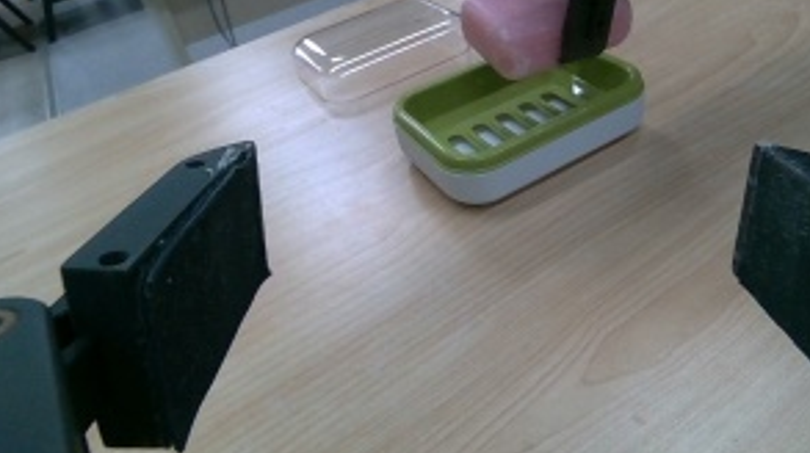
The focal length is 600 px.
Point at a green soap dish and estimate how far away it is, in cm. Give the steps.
Pixel: (482, 117)
Endpoints: (416, 162), (636, 71)
Size in the image = √((636 − 416)² + (162 − 71)²) = 238 px
Physical size ≈ 13.2 cm
Distance = focal length × physical size / size in the image = 600 × 13.2 / 238 = 33.3 cm
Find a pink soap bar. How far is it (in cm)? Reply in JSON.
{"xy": [515, 15], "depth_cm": 29.5}
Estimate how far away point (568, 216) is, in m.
0.31
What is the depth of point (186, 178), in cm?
8.4
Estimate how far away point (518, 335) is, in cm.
25.5
